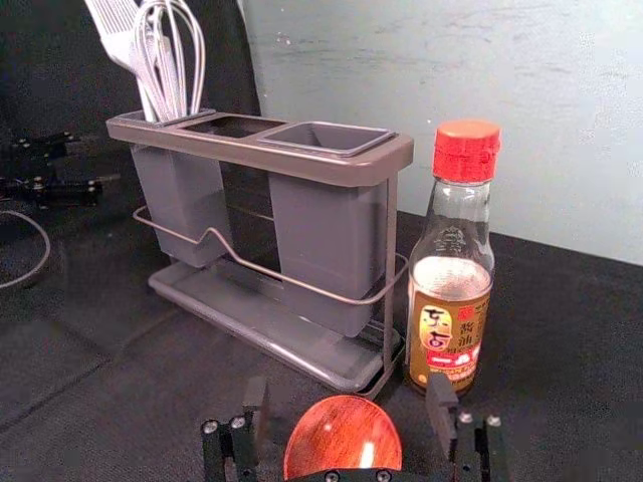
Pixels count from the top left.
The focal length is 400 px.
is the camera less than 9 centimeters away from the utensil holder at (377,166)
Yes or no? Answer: No
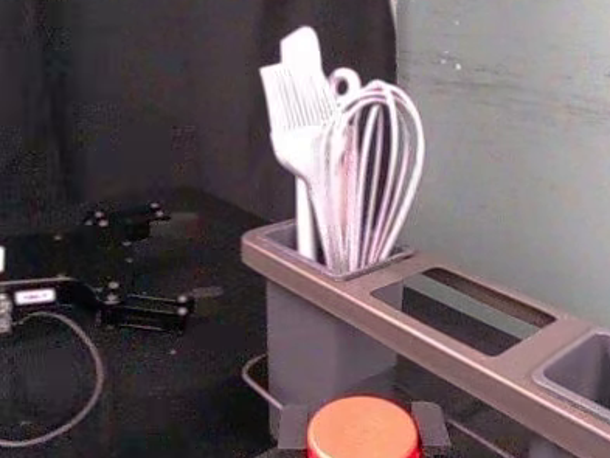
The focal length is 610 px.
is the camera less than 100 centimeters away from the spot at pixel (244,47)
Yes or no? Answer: Yes
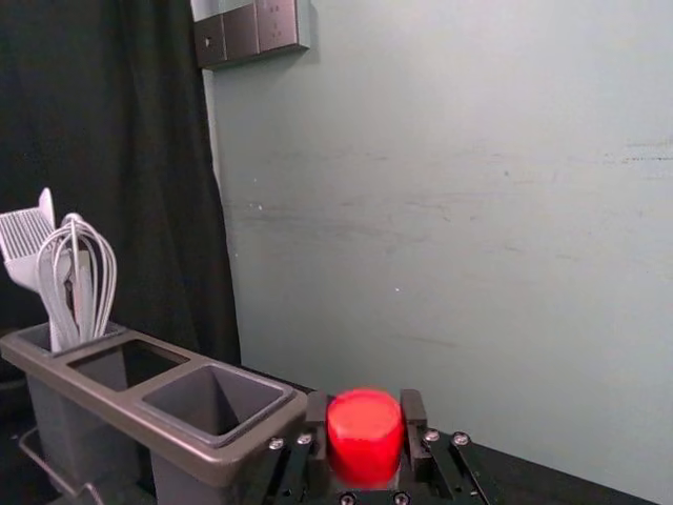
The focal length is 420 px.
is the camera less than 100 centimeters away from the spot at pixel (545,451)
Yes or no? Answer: Yes
